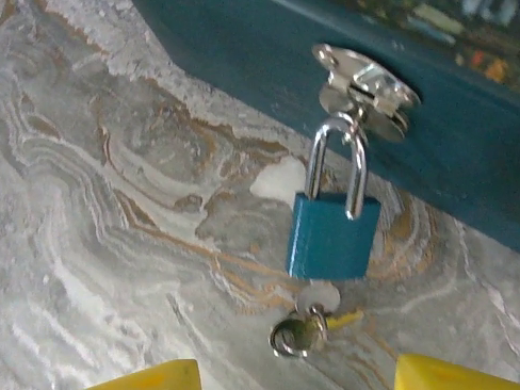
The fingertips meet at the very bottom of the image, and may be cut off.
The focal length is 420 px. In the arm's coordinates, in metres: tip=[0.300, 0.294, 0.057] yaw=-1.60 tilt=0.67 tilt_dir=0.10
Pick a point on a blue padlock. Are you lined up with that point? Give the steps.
Blue padlock: pixel (332, 224)
Going straight down, the gripper lands at: (310, 358)
Gap right in the image ≈ 0.009 m
Gap up in the image ≈ 0.038 m
Image right, in the arm's axes = (cos(yaw), sin(yaw)) = (cos(-1.60), sin(-1.60)) = (-0.029, -1.000)
Image up, in the arm's axes = (-sin(yaw), cos(yaw)) = (1.000, -0.029)
Move = gap right × image right + gap up × image up = 0.009 × (-0.029, -1.000) + 0.038 × (1.000, -0.029) = (0.038, -0.010) m
Target = tip + move = (0.300, 0.294) + (0.038, -0.010) = (0.338, 0.284) m
Length of the move = √(0.038² + (-0.010)²) = 0.039 m
Lined up (within 0.02 m)? 0.039 ≥ 0.02, so no
